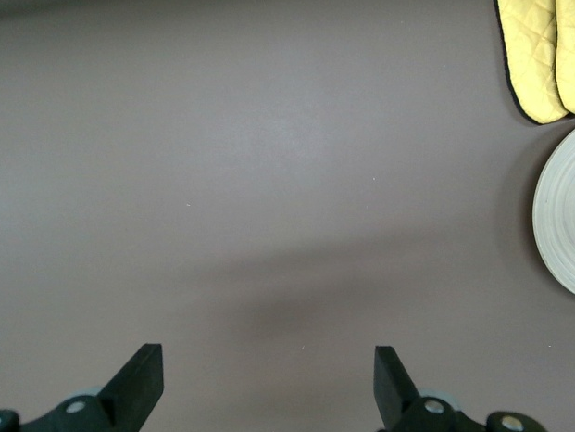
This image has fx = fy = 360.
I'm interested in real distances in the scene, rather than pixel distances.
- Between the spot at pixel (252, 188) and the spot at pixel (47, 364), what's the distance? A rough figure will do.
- approximately 43 cm
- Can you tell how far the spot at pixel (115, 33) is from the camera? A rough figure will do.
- approximately 52 cm
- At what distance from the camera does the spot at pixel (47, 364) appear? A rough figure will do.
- approximately 57 cm
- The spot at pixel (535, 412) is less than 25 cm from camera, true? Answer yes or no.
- no
